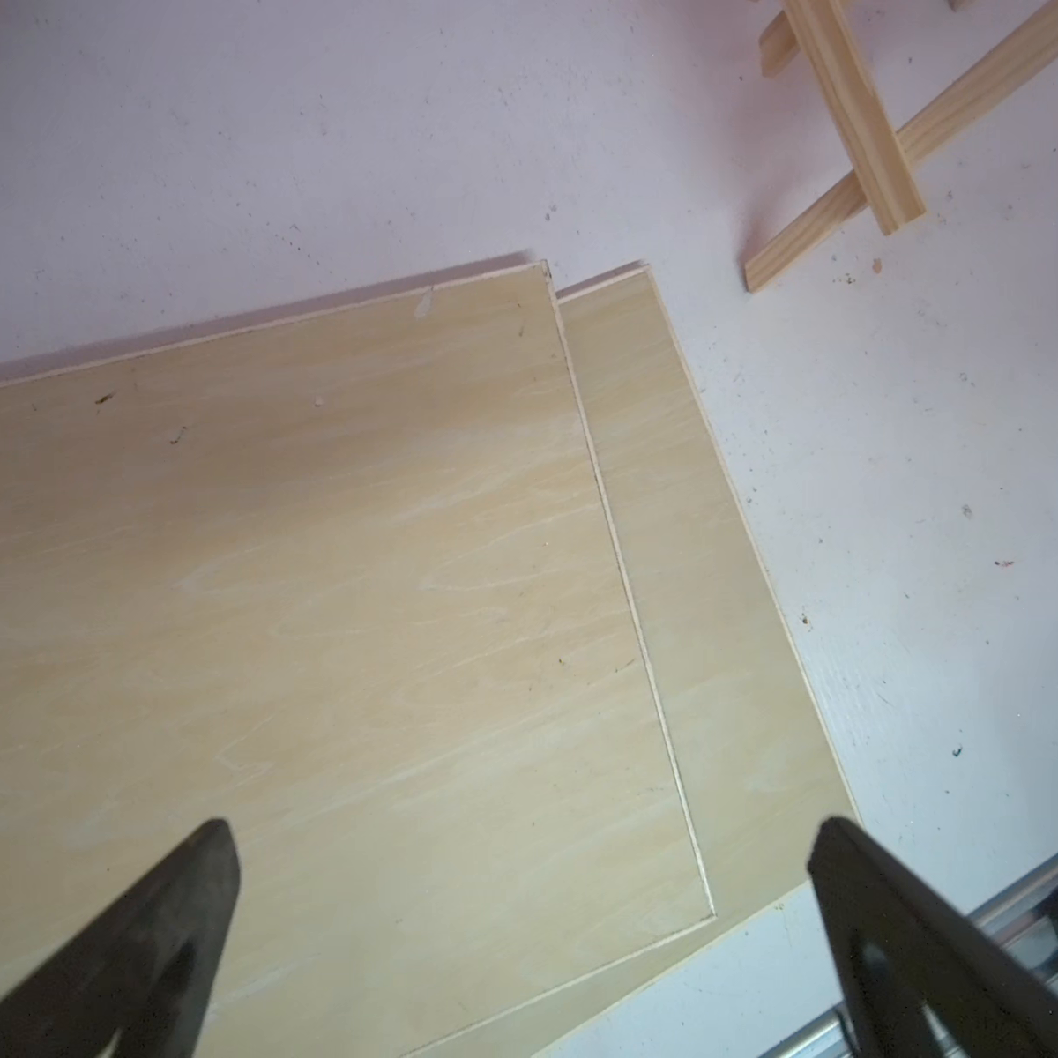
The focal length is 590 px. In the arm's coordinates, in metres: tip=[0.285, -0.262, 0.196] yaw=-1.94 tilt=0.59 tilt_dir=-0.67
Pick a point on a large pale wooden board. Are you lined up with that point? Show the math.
Large pale wooden board: pixel (234, 575)
Spot straight below the gripper: (445, 674)
Gap right in the image ≈ -0.093 m
Gap up in the image ≈ 0.042 m
Image right, in the arm's axes = (cos(yaw), sin(yaw)) = (cos(-1.94), sin(-1.94)) = (-0.361, -0.933)
Image up, in the arm's axes = (-sin(yaw), cos(yaw)) = (0.933, -0.361)
Move = gap right × image right + gap up × image up = -0.093 × (-0.361, -0.933) + 0.042 × (0.933, -0.361) = (0.073, 0.072) m
Goal = tip + move = (0.285, -0.262) + (0.073, 0.072) = (0.358, -0.190) m
Length of the move = √(0.073² + 0.072²) = 0.103 m
Lined up (within 0.02 m)? 0.103 ≥ 0.02, so no
